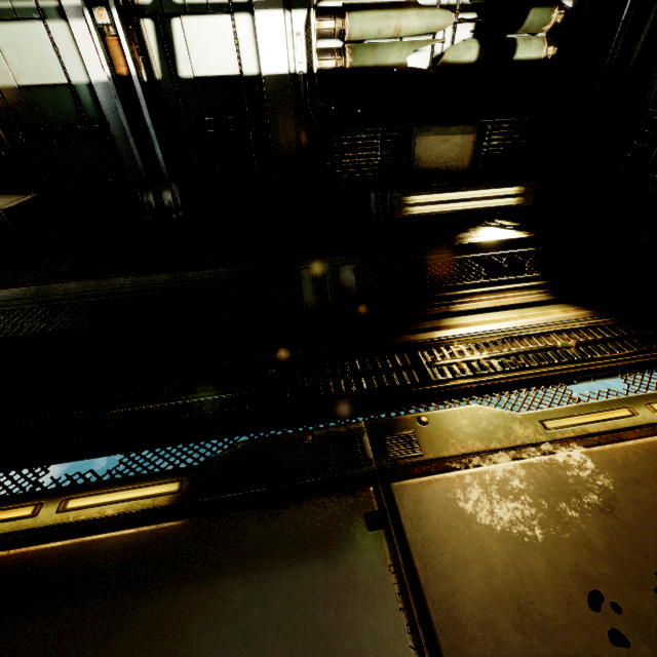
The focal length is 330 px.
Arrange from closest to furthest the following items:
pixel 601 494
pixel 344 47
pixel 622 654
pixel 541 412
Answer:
pixel 622 654, pixel 601 494, pixel 541 412, pixel 344 47

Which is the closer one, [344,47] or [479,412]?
[479,412]

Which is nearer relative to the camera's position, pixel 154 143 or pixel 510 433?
pixel 510 433

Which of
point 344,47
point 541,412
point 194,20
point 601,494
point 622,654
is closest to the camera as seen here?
point 622,654

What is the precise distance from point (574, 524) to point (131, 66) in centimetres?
516

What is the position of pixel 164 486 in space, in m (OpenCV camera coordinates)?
(-0.93, 0.89, 1.86)

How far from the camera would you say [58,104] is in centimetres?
359

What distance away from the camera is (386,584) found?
150cm

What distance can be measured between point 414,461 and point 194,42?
14.8 feet

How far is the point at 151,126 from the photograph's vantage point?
12.0ft

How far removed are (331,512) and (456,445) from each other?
2.77 ft

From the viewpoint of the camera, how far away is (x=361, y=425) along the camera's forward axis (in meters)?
2.12

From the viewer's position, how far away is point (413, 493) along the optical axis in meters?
1.82

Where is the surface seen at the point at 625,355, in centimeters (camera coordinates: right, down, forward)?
(230, 21, 254)

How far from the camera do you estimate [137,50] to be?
344 centimetres

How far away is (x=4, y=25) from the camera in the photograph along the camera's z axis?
10.4 ft

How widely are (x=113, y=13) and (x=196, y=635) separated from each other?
4821mm

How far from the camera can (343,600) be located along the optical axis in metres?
1.46

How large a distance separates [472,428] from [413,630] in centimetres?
110

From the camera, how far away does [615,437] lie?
204 cm

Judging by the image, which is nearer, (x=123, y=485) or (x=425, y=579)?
(x=425, y=579)

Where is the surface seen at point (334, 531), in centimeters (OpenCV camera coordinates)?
(3, 104, 168)

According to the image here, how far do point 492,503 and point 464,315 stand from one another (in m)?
1.74
